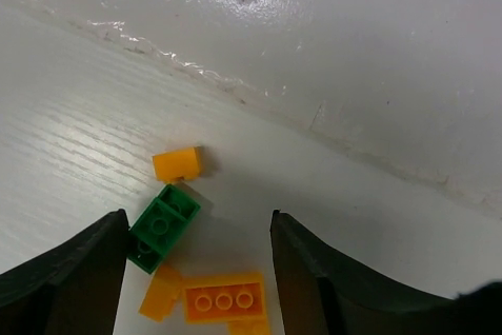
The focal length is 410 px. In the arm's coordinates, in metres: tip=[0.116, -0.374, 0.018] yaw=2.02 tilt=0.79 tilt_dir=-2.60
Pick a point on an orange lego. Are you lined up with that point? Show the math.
Orange lego: pixel (182, 164)
Going straight down, the gripper lands at: (204, 215)
Error right in the image ≈ -0.006 m
Error up in the image ≈ 0.022 m
Image right, in the arm's axes = (cos(yaw), sin(yaw)) = (cos(2.02), sin(2.02)) = (-0.434, 0.901)
Image up, in the arm's axes = (-sin(yaw), cos(yaw)) = (-0.901, -0.434)
Move = error right × image right + error up × image up = -0.006 × (-0.434, 0.901) + 0.022 × (-0.901, -0.434) = (-0.017, -0.015) m
Goal = tip + move = (0.116, -0.374) + (-0.017, -0.015) = (0.099, -0.389) m
Distance to move = √((-0.017)² + (-0.015)²) = 0.023 m
Lined up (within 0.02 m)? 0.023 ≥ 0.02, so no
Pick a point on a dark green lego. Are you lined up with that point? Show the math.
Dark green lego: pixel (173, 210)
Going straight down, the gripper lands at: (204, 215)
Error right in the image ≈ -0.010 m
Error up in the image ≈ 0.005 m
Image right, in the arm's axes = (cos(yaw), sin(yaw)) = (cos(2.02), sin(2.02)) = (-0.434, 0.901)
Image up, in the arm's axes = (-sin(yaw), cos(yaw)) = (-0.901, -0.434)
Move = error right × image right + error up × image up = -0.010 × (-0.434, 0.901) + 0.005 × (-0.901, -0.434) = (0.000, -0.011) m
Goal = tip + move = (0.116, -0.374) + (0.000, -0.011) = (0.116, -0.385) m
Distance to move = √(0.000² + (-0.011)²) = 0.011 m
Lined up (within 0.02 m)? 0.011 < 0.02, so yes
